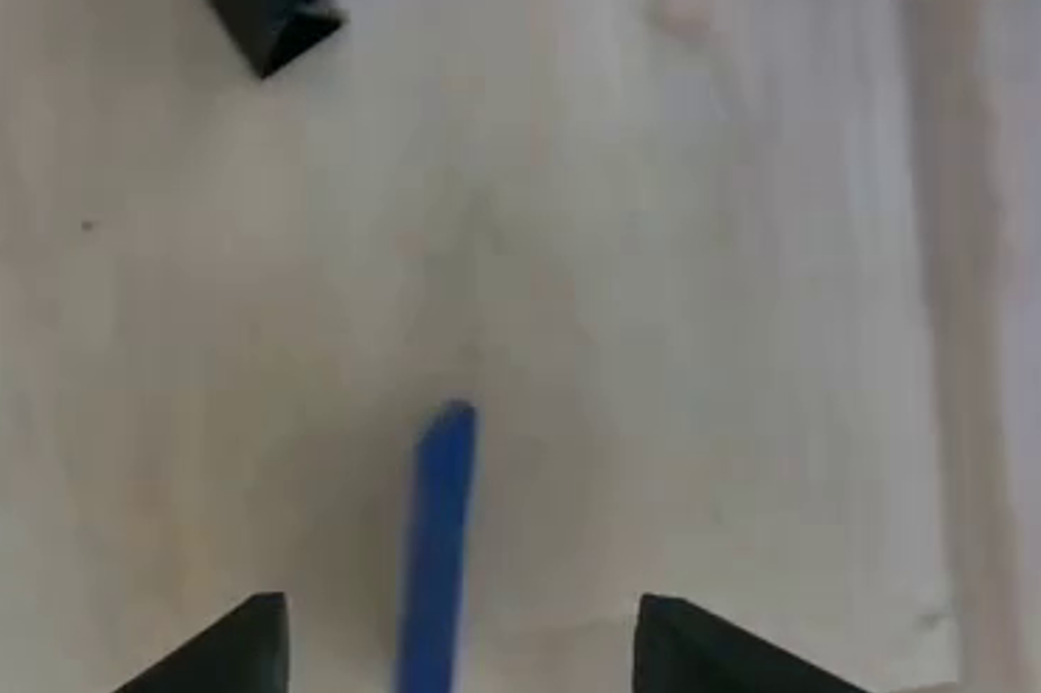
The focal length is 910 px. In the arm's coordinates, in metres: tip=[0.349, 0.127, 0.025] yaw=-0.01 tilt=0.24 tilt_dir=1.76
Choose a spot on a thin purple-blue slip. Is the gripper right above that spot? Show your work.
Thin purple-blue slip: pixel (447, 439)
Going straight down, the gripper lands at: (467, 577)
Gap right in the picture ≈ -0.003 m
Gap up in the picture ≈ 0.021 m
Picture right, in the arm's axes = (cos(yaw), sin(yaw)) = (cos(-0.01), sin(-0.01)) = (1.000, -0.010)
Picture up, in the arm's axes = (-sin(yaw), cos(yaw)) = (0.010, 1.000)
Move = gap right × picture right + gap up × picture up = -0.003 × (1.000, -0.010) + 0.021 × (0.010, 1.000) = (-0.003, 0.021) m
Goal = tip + move = (0.349, 0.127) + (-0.003, 0.021) = (0.346, 0.148) m
Length of the move = √((-0.003)² + 0.021²) = 0.021 m
Lined up (within 0.02 m)? 0.021 ≥ 0.02, so no
